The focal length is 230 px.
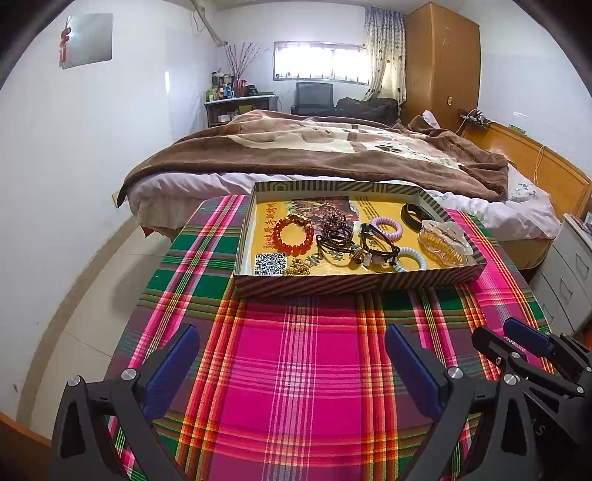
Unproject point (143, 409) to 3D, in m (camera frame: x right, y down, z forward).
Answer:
(-0.047, 0.047, 0.048)

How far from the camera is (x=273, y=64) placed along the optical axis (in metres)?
1.921

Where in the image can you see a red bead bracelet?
(294, 235)

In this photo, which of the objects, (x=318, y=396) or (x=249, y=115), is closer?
(x=318, y=396)

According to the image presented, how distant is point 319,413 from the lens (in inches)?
5.83

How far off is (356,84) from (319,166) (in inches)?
91.92

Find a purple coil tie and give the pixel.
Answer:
(387, 226)

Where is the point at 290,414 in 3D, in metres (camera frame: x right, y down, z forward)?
(-0.002, 0.121, 0.148)

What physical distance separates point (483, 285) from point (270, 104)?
2524 millimetres

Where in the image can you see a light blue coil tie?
[411,258]

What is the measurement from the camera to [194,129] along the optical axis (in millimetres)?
1841

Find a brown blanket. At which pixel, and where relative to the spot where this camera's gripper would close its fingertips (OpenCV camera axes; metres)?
[333, 155], offset (0.146, -0.409, 0.627)

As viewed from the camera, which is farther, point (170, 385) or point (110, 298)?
point (110, 298)

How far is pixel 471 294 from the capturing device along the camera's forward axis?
231 mm

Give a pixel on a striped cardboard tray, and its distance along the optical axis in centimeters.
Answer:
(348, 285), 22.6 centimeters

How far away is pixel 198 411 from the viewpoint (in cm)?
14.3

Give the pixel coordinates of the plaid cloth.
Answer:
(296, 370)

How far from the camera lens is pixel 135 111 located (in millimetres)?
1022

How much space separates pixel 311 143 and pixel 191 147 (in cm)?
49.8

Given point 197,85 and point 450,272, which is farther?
point 197,85

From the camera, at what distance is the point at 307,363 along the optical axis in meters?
0.184

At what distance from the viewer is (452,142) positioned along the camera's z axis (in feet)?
3.807

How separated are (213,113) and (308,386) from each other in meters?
2.699
